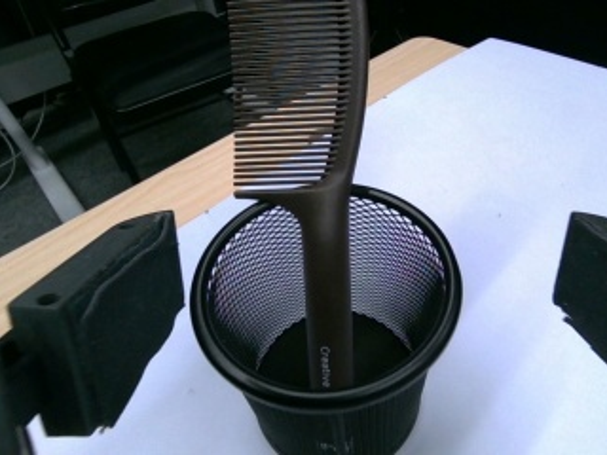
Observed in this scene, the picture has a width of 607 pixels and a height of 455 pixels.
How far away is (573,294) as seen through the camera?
0.283 ft

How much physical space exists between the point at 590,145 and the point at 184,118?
152.1 centimetres

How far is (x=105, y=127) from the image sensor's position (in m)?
1.061

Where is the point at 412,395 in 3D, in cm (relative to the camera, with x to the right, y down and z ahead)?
(4.3, 6.6, 15.8)

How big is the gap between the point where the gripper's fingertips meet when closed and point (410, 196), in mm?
200

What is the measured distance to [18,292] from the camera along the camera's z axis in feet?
1.002

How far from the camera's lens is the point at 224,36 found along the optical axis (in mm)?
1063

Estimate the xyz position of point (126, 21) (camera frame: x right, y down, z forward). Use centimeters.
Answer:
(-53.7, -62.8, 129.9)

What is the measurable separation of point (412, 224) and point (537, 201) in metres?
0.181

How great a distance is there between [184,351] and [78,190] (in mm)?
1374

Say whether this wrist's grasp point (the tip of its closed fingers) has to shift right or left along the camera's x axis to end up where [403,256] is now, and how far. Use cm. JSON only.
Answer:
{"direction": "right", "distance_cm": 2.2}

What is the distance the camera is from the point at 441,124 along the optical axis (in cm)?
35.7

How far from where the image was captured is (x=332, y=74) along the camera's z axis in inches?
5.10

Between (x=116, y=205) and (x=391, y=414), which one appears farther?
(x=116, y=205)

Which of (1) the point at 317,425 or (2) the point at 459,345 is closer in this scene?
(1) the point at 317,425

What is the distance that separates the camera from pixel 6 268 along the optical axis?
1.063ft

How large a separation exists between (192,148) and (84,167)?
0.380 metres

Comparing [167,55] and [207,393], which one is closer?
[207,393]

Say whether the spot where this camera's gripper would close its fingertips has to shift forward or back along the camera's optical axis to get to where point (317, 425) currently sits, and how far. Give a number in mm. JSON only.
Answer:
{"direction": "forward", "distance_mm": 31}

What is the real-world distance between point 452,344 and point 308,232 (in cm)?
12.2

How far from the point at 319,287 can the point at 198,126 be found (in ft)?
5.038

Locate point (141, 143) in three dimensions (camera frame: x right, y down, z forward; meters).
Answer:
(-0.580, -0.304, 1.537)

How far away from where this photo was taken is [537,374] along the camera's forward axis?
0.659 feet

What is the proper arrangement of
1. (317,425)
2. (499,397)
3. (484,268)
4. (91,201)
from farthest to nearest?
(91,201)
(484,268)
(499,397)
(317,425)

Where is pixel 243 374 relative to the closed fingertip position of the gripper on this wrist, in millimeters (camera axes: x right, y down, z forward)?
(-36, 40, 8)

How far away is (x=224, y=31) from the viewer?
108.5 centimetres

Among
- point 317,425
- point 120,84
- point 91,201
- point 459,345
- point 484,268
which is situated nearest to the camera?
point 317,425
